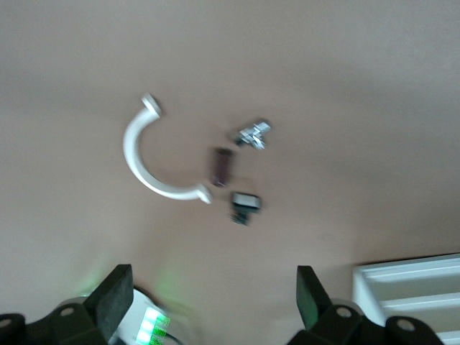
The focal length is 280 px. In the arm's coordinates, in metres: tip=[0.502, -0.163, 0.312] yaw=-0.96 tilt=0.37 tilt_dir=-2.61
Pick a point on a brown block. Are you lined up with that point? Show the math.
Brown block: pixel (221, 165)
Going straight down, the gripper lands at: (231, 126)
Error right in the picture ≈ -0.016 m
Error up in the picture ≈ -0.063 m
Picture right, in the arm's axes = (cos(yaw), sin(yaw)) = (cos(-0.96), sin(-0.96)) = (0.574, -0.819)
Picture up, in the arm's axes = (-sin(yaw), cos(yaw)) = (0.819, 0.574)
Move = error right × picture right + error up × picture up = -0.016 × (0.574, -0.819) + (-0.063) × (0.819, 0.574) = (-0.061, -0.023) m
Target = tip + move = (0.502, -0.163) + (-0.061, -0.023) = (0.441, -0.186) m
Length of the move = √((-0.061)² + (-0.023)²) = 0.065 m
Lined up (within 0.02 m)? 0.065 ≥ 0.02, so no
